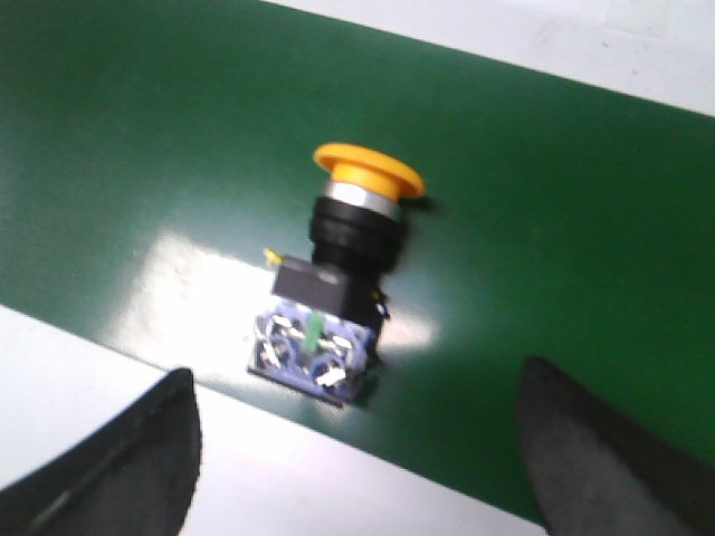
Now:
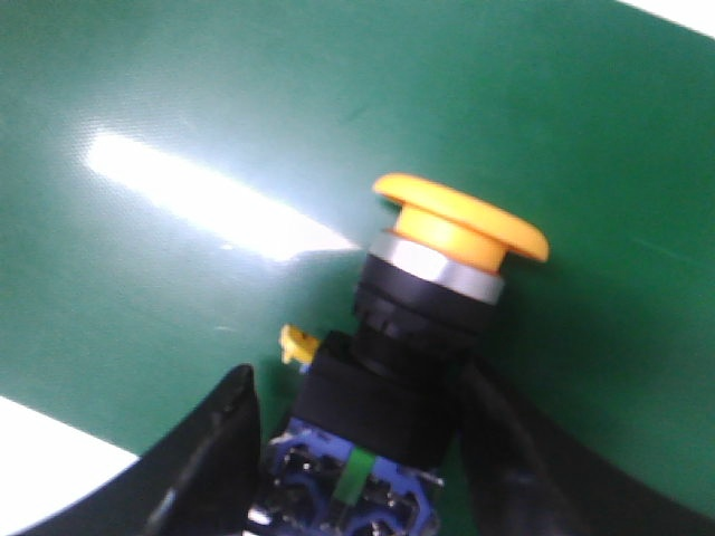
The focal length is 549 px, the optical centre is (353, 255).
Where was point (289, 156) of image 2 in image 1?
hidden
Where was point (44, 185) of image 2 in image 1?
[197, 232]
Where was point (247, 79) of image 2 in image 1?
hidden
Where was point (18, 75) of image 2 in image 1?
[179, 163]
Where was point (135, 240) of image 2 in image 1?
[258, 262]
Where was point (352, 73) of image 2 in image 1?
[395, 143]
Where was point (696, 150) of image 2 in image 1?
[637, 172]
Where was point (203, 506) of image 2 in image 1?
on the gripper
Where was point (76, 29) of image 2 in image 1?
[216, 132]
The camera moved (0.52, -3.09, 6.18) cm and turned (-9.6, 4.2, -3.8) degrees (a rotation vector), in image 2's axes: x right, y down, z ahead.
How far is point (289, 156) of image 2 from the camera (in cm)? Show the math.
Match in image 1: hidden, so can't triangulate
Estimated depth ≈ 14.0 cm
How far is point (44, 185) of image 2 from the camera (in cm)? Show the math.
Match in image 1: (197, 232)
Lens distortion: small
With the camera's turn undone = (197, 232) rotated by (9.6, -4.2, 3.8) degrees = (153, 124)
Parallax in x = 153 - 44 = 109 px
Pixels from centre = 153 - 353 = -200 px
Depth = (focal length × move right - pixels from centre × move ahead) / parallax = (549 × 0.52 - (-200) × 6.18) / 109 = (285.48 - (-1236)) / 109 = 1521.48 / 109 = 14.0 cm
